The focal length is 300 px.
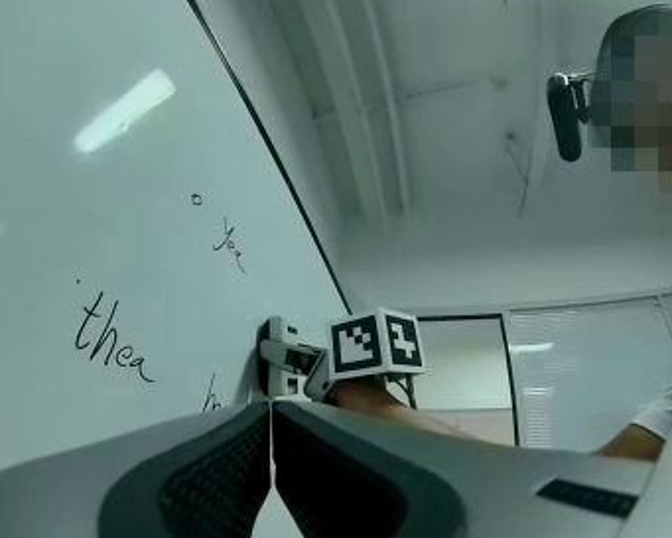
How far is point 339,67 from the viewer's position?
173.3 centimetres

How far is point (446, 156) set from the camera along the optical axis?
2.53 metres

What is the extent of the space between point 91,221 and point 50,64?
0.14 meters

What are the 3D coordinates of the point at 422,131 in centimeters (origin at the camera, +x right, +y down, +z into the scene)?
(74.4, -111.8, 236.5)

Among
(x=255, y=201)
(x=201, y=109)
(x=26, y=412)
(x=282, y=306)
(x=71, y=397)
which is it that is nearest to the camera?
(x=26, y=412)

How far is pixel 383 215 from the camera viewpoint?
105.49 inches

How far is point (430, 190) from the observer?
110.75 inches

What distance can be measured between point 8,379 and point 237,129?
0.41 m

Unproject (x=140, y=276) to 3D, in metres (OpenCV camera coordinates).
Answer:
(-0.166, 0.007, 0.220)

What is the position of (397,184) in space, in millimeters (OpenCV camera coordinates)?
(572, -768, 2726)

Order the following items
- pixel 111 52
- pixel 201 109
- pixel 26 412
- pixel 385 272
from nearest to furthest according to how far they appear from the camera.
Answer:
pixel 26 412
pixel 111 52
pixel 201 109
pixel 385 272

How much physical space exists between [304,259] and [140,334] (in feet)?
1.36

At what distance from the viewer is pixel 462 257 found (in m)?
2.50

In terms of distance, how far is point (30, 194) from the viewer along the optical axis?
12.8 cm

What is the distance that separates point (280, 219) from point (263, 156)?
0.374 ft

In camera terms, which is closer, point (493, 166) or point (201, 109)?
point (201, 109)

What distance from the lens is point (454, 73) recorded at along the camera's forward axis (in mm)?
1976

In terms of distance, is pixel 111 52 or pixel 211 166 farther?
pixel 211 166

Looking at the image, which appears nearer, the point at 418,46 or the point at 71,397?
the point at 71,397

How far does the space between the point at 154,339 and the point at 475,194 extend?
307.8 cm

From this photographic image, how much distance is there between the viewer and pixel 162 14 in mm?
249

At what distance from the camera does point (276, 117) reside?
152.2 centimetres

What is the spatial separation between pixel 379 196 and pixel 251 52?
156.0 cm
